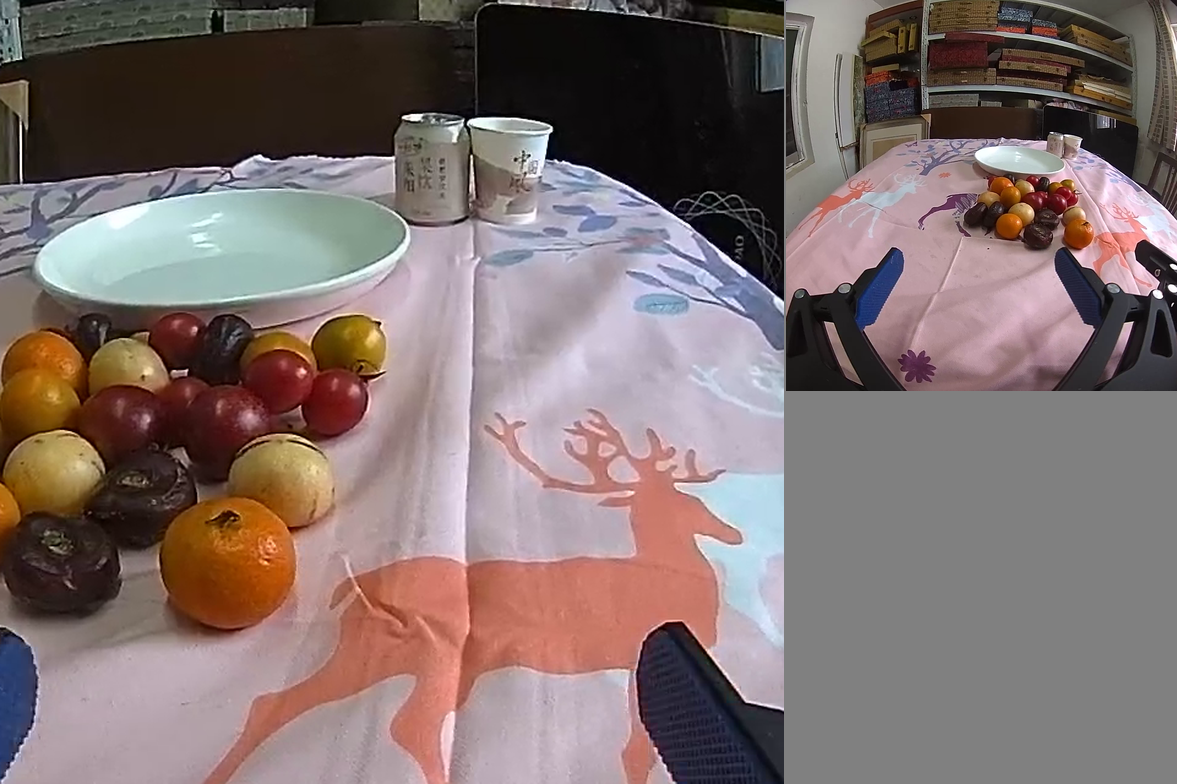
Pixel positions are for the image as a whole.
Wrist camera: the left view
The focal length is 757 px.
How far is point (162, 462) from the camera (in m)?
0.296
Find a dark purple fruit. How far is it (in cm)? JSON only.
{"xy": [62, 563], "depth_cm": 24.6}
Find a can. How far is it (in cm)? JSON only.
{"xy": [430, 169], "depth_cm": 60.5}
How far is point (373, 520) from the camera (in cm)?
28.9
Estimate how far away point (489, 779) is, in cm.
18.3
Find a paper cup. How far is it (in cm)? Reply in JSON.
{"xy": [510, 169], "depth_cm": 59.4}
